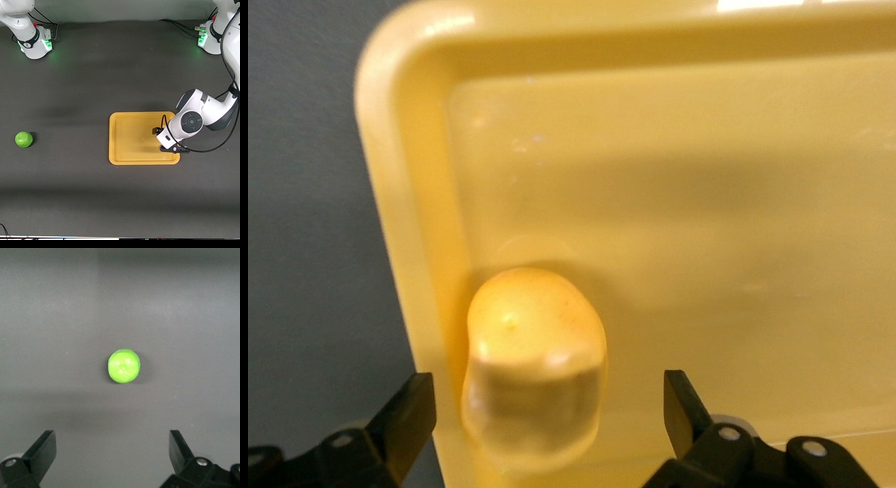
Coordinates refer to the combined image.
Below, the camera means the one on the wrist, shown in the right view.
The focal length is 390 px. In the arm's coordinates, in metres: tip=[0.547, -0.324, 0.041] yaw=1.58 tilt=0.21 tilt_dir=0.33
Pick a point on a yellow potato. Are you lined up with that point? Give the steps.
Yellow potato: at (536, 345)
Spot straight below the gripper: (551, 397)
Error right in the picture ≈ -0.004 m
Error up in the picture ≈ 0.026 m
Picture right, in the arm's axes = (cos(yaw), sin(yaw)) = (cos(1.58), sin(1.58)) = (-0.009, 1.000)
Picture up, in the arm's axes = (-sin(yaw), cos(yaw)) = (-1.000, -0.009)
Move = error right × picture right + error up × picture up = -0.004 × (-0.009, 1.000) + 0.026 × (-1.000, -0.009) = (-0.026, -0.004) m
Goal = tip + move = (0.547, -0.324) + (-0.026, -0.004) = (0.521, -0.328) m
Length of the move = √((-0.026)² + (-0.004)²) = 0.026 m
Lined up (within 0.02 m)? 0.026 ≥ 0.02, so no
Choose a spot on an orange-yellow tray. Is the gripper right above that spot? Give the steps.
Orange-yellow tray: at (399, 204)
Spot straight below the gripper: (551, 397)
Error right in the picture ≈ -0.056 m
Error up in the picture ≈ 0.081 m
Picture right, in the arm's axes = (cos(yaw), sin(yaw)) = (cos(1.58), sin(1.58)) = (-0.009, 1.000)
Picture up, in the arm's axes = (-sin(yaw), cos(yaw)) = (-1.000, -0.009)
Move = error right × picture right + error up × picture up = -0.056 × (-0.009, 1.000) + 0.081 × (-1.000, -0.009) = (-0.080, -0.057) m
Goal = tip + move = (0.547, -0.324) + (-0.080, -0.057) = (0.467, -0.381) m
Length of the move = √((-0.080)² + (-0.057)²) = 0.098 m
Lined up (within 0.02 m)? 0.098 ≥ 0.02, so no
